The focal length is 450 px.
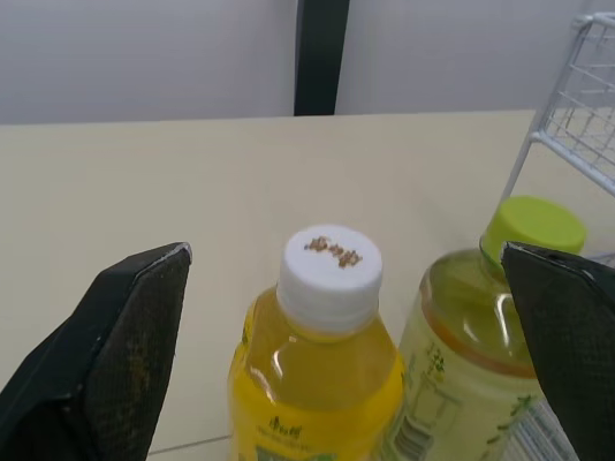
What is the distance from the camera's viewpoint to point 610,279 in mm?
74

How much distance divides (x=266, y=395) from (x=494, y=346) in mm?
81

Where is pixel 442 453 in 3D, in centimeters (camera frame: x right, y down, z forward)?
(5.7, 9.4, 19.4)

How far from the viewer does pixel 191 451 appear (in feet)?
0.770

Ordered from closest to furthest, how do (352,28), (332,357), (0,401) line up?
(0,401)
(332,357)
(352,28)

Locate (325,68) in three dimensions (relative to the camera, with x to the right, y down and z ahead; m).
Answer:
(0.027, -0.248, 0.683)

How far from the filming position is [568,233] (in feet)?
0.480

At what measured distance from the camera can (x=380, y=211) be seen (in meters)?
0.417

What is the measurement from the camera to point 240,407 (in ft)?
0.478

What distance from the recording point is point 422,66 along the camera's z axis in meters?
0.740

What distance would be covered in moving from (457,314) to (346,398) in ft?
0.184

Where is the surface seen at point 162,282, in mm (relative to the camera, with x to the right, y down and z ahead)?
(-27, 10, 84)

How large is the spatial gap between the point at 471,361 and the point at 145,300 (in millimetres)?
126

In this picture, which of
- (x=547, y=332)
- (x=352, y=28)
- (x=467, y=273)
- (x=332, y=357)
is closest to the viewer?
(x=547, y=332)

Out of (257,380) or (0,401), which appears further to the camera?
(257,380)

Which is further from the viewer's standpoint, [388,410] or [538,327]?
[388,410]

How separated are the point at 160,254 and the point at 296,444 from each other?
0.081 meters

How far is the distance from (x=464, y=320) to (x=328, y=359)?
5.8cm

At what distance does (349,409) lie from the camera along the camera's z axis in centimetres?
13.6

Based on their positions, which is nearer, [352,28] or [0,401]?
[0,401]

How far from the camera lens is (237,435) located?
0.512 feet

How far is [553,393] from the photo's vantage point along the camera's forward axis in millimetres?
83

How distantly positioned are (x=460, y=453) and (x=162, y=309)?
15.9 cm
